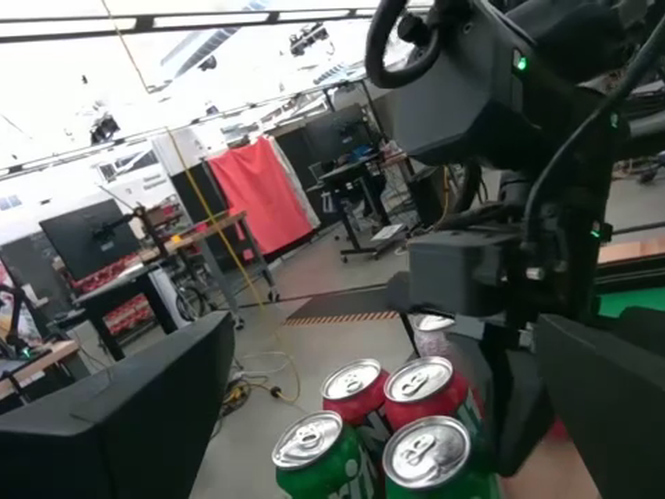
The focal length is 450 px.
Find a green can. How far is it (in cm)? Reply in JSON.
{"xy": [327, 470], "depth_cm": 29.5}
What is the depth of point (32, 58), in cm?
389.1
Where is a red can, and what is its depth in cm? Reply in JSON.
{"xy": [428, 392], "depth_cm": 31.2}
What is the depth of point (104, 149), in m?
4.562
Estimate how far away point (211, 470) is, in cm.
226.0
